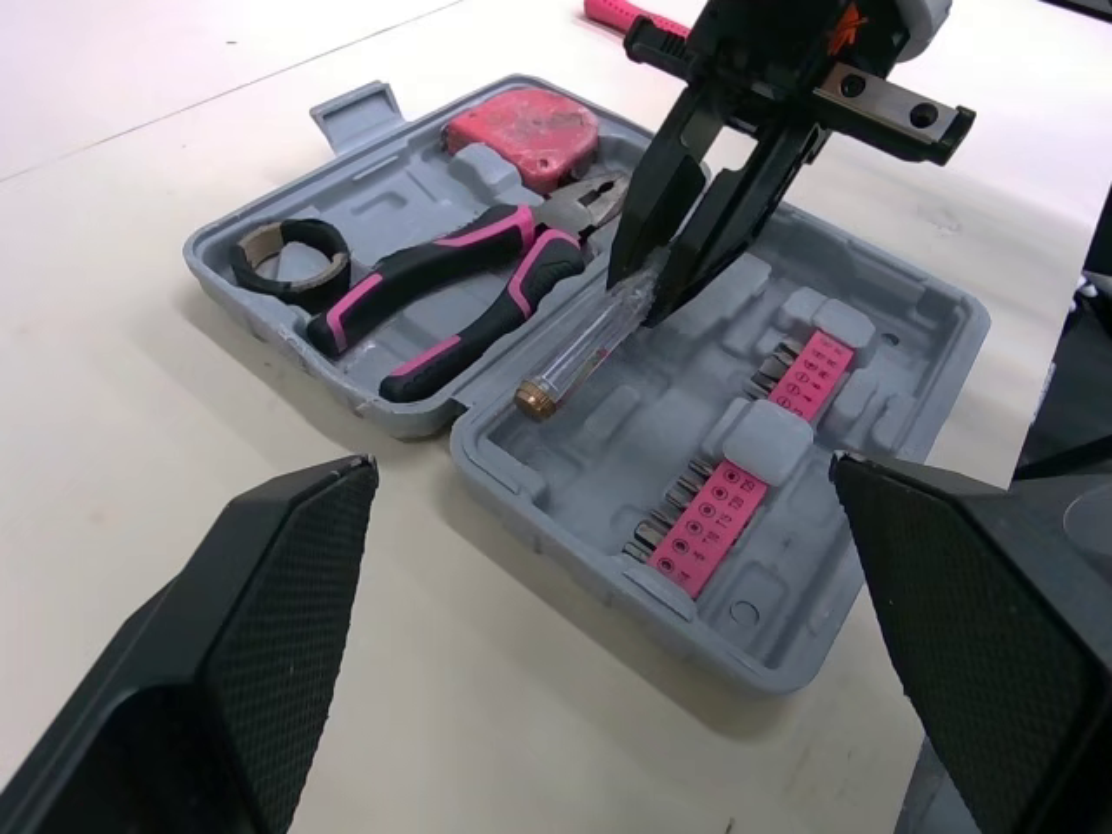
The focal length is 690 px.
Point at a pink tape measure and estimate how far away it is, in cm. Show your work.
Location: (523, 138)
Edges: (470, 108), (591, 162)
Size in pixels = √((591 - 470)² + (162 - 108)²) = 133 px
Physical size ≈ 6.1 cm
Distance from the camera = focal length × physical size / size in pixels = 690 × 6.1 / 133 = 31.6 cm
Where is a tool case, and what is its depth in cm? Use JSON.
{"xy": [575, 468], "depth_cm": 20.8}
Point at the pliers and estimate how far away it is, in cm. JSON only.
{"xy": [414, 273], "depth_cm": 24.7}
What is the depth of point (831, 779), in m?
0.17
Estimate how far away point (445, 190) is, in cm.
28.6
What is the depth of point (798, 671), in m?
0.17
